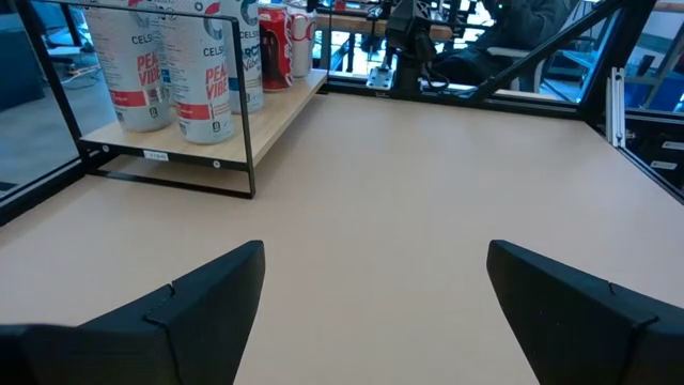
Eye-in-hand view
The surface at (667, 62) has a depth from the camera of 343.6 centimeters.
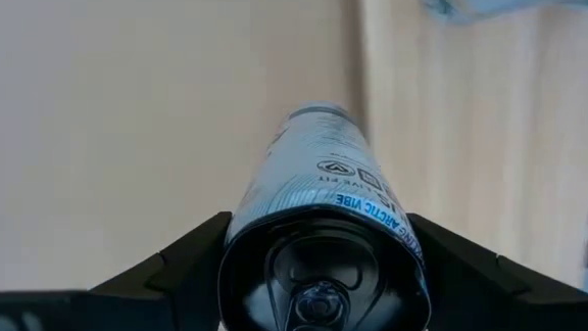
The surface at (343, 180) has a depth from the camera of 8.7 centimeters.
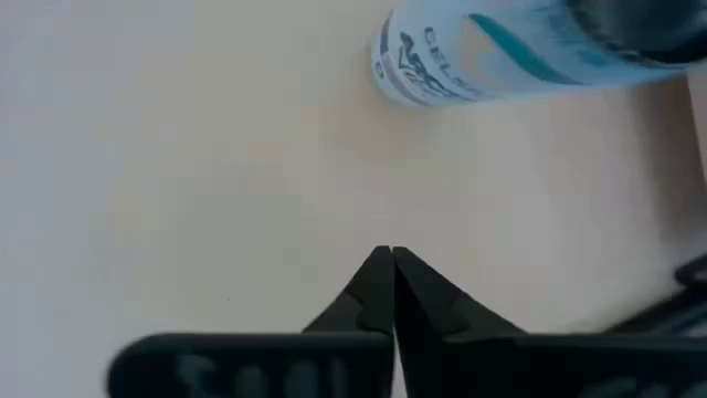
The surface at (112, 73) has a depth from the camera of 18.3 centimeters.
